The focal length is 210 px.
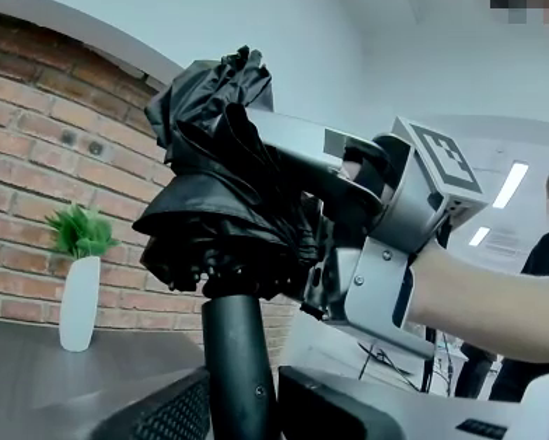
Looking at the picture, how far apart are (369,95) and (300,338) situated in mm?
1594

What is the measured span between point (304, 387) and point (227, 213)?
0.088 m

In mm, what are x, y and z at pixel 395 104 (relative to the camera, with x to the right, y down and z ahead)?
(799, -783, 1300)

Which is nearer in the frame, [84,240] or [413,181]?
[413,181]

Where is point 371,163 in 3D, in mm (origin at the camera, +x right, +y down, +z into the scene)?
(59, -36, 128)

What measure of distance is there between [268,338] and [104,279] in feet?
2.645

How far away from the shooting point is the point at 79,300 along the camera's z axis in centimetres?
28.8

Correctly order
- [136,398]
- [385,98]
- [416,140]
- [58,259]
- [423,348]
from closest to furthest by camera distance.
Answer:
[136,398] → [423,348] → [416,140] → [58,259] → [385,98]

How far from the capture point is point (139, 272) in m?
0.490

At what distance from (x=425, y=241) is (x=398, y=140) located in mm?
60

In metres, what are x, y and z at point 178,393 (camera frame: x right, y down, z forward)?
(-0.038, 0.069, 0.061)

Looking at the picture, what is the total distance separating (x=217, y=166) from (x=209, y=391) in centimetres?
11.7

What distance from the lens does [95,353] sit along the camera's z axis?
28.8 centimetres

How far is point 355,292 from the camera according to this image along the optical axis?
0.103 meters

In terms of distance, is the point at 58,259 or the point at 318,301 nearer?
the point at 318,301

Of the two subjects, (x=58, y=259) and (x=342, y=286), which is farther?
(x=58, y=259)

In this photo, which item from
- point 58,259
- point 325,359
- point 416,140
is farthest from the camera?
point 325,359

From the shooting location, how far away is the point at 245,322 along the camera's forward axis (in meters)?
0.098

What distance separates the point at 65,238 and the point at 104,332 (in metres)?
0.278

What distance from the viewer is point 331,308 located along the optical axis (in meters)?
0.107

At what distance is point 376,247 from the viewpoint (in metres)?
0.111

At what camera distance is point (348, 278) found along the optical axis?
4.22 inches

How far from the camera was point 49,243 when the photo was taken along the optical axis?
0.320m
